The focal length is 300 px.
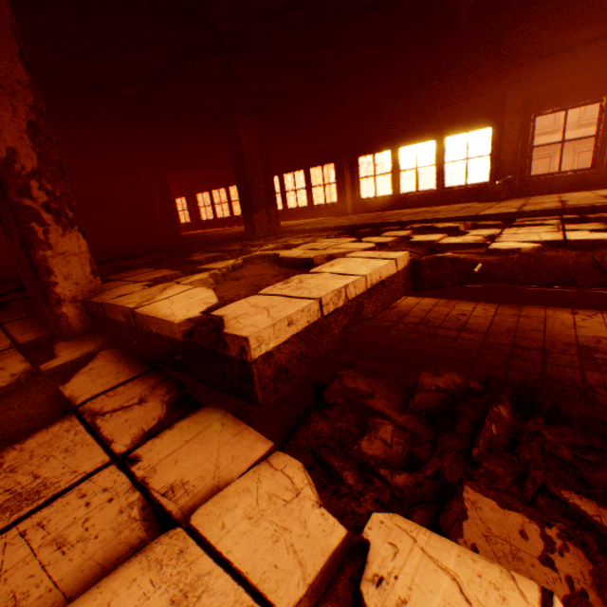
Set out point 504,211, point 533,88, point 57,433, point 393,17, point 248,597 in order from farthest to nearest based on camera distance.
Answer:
point 533,88 > point 504,211 > point 393,17 > point 57,433 > point 248,597

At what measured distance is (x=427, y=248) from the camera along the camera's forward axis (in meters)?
3.41

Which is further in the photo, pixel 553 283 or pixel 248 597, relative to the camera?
pixel 553 283

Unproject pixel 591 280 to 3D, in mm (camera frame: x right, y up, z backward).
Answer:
(2341, 189, -2469)

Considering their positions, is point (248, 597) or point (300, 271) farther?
point (300, 271)

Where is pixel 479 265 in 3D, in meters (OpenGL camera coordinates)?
(1.56, 0.34, -2.69)

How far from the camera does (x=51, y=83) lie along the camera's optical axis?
177 inches

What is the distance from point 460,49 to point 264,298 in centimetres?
606

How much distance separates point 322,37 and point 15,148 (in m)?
3.69

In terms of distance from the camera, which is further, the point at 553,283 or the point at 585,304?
the point at 585,304

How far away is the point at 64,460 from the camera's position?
1.47 metres

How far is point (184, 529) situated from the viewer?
1.13 meters

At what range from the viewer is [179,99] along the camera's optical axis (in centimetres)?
565

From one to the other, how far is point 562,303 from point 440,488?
321 inches

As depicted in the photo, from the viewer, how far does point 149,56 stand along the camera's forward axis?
4.20 meters

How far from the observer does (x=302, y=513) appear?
47.3 inches

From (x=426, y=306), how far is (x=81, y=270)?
921cm

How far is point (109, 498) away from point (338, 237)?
14.1 feet

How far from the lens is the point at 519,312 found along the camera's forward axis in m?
8.38

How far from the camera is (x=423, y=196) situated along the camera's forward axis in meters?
9.75

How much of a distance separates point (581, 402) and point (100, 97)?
9.33m

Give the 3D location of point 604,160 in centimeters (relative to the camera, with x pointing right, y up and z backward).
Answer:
(709, 336, -715)

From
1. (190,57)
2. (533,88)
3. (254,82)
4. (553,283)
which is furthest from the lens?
(533,88)
